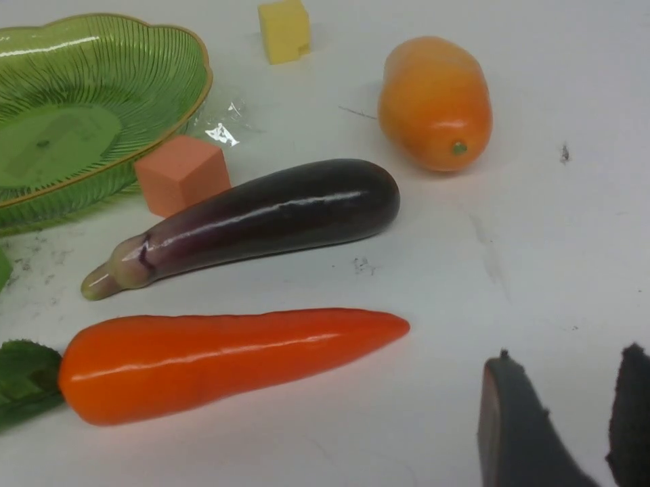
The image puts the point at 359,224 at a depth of thirty-two centimetres.
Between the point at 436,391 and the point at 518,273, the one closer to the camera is the point at 436,391.
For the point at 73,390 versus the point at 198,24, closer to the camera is the point at 73,390.
